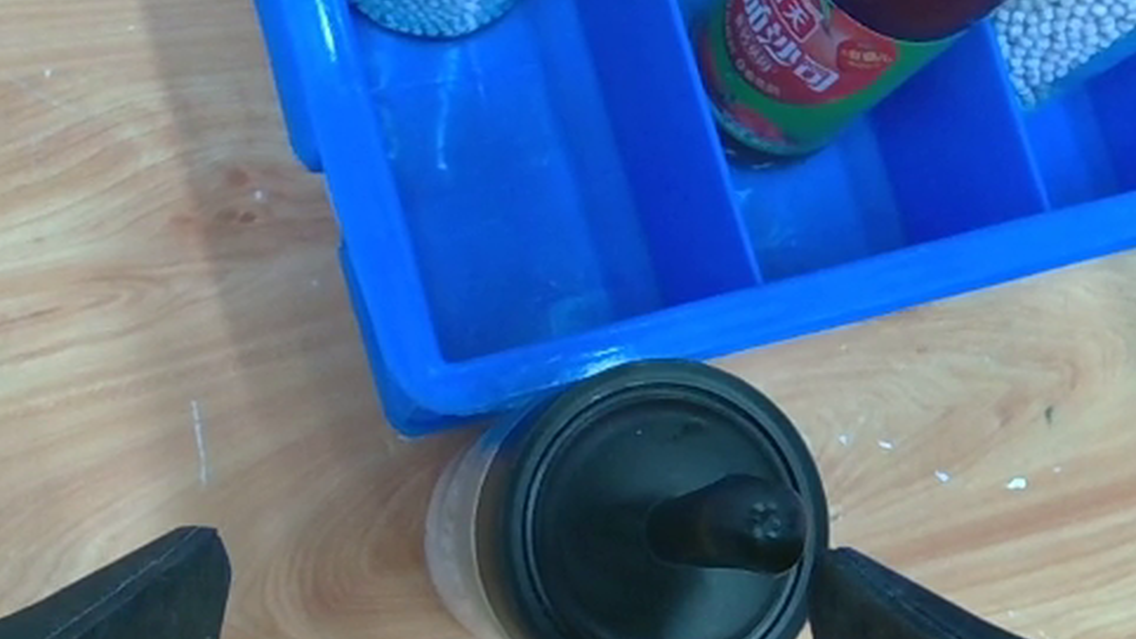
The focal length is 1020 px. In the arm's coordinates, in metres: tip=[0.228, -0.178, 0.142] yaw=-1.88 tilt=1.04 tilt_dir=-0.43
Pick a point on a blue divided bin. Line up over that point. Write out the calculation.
Blue divided bin: at (564, 246)
Spot straight below the gripper: (479, 571)
Gap right in the image ≈ 0.038 m
Gap up in the image ≈ 0.096 m
Image right, in the arm's axes = (cos(yaw), sin(yaw)) = (cos(-1.88), sin(-1.88)) = (-0.304, -0.953)
Image up, in the arm's axes = (-sin(yaw), cos(yaw)) = (0.953, -0.304)
Move = gap right × image right + gap up × image up = 0.038 × (-0.304, -0.953) + 0.096 × (0.953, -0.304) = (0.080, -0.065) m
New position = tip + move = (0.228, -0.178) + (0.080, -0.065) = (0.308, -0.243) m
Length of the move = √(0.080² + (-0.065)²) = 0.103 m
Lined up before moving (within 0.02 m)? 0.103 ≥ 0.02, so no
